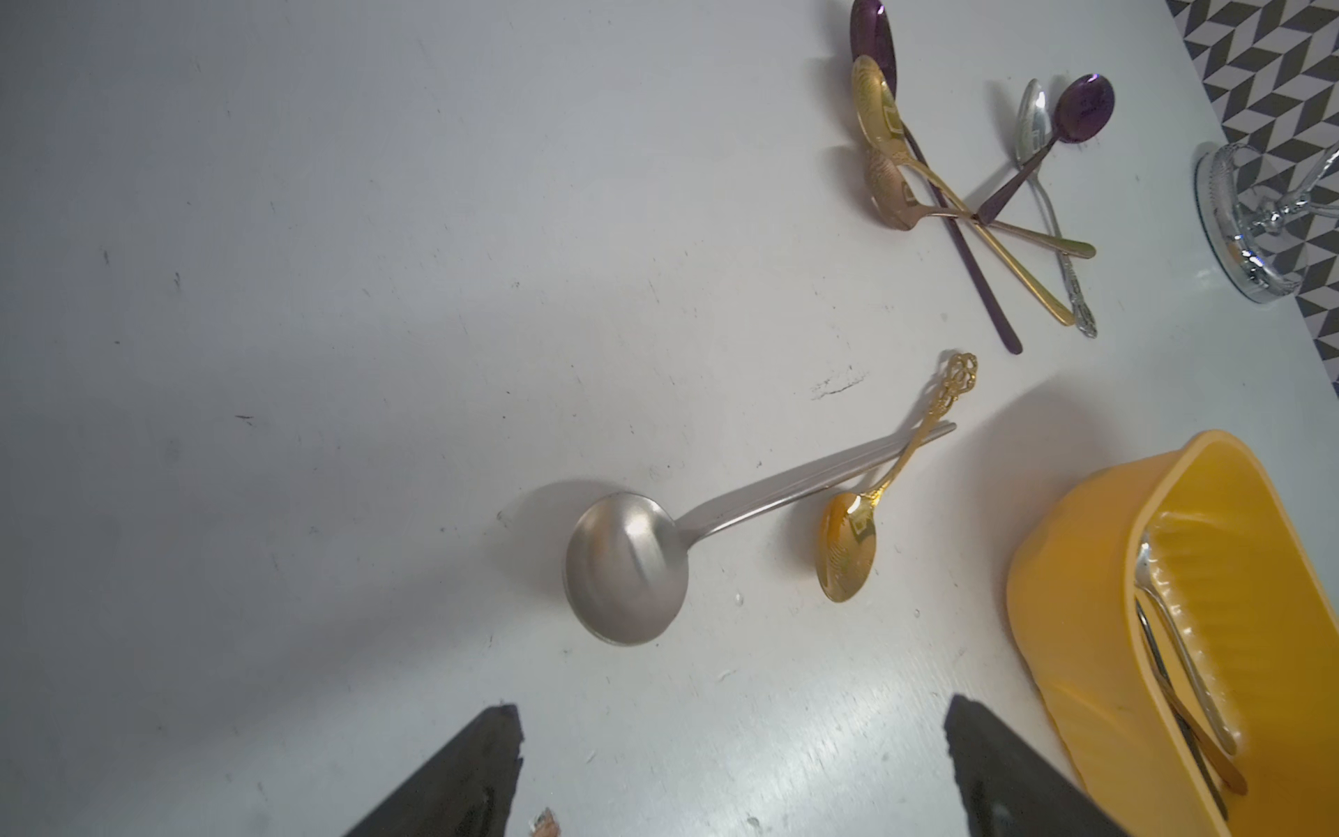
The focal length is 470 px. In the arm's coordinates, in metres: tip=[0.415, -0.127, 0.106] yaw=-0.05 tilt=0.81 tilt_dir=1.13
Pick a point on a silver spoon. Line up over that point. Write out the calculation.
Silver spoon: at (625, 570)
Where the gripper would land: (614, 649)
Offset right in the picture: about 0.003 m
Offset up in the picture: about 0.026 m
Picture right, in the arm's axes = (cos(yaw), sin(yaw)) = (cos(-0.05), sin(-0.05)) = (0.999, -0.050)
Picture up, in the arm's axes = (-sin(yaw), cos(yaw)) = (0.050, 0.999)
Move = offset right * picture right + offset up * picture up = 0.003 * (0.999, -0.050) + 0.026 * (0.050, 0.999) = (0.004, 0.026) m
Goal = tip + move = (0.415, -0.127) + (0.004, 0.026) = (0.419, -0.101) m
Length of the move = sqrt(0.004^2 + 0.026^2) = 0.026 m
Lined up already (within 0.02 m)? 0.026 >= 0.02, so no
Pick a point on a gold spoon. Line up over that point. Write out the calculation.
Gold spoon: at (848, 538)
Where the gripper would land: (614, 649)
Offset right in the picture: about 0.101 m
Offset up in the picture: about 0.040 m
Picture right, in the arm's axes = (cos(yaw), sin(yaw)) = (cos(-0.05), sin(-0.05)) = (0.999, -0.050)
Picture up, in the arm's axes = (-sin(yaw), cos(yaw)) = (0.050, 0.999)
Move = offset right * picture right + offset up * picture up = 0.101 * (0.999, -0.050) + 0.040 * (0.050, 0.999) = (0.103, 0.035) m
Goal = tip + move = (0.415, -0.127) + (0.103, 0.035) = (0.518, -0.092) m
Length of the move = sqrt(0.103^2 + 0.035^2) = 0.109 m
Lined up already (within 0.02 m)? 0.109 >= 0.02, so no
